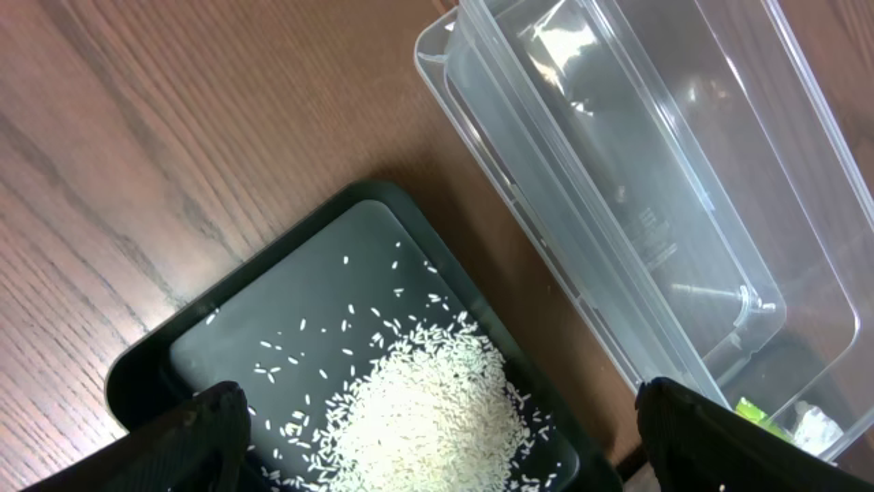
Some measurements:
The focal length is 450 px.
How much approach distance remains between the fingertips and the black tray @ (165, 368)?
(a) 13.0 cm (b) 9.2 cm
-> a
The black tray @ (165, 368), relative to the gripper: left side or right side?
(a) left (b) right
-> a
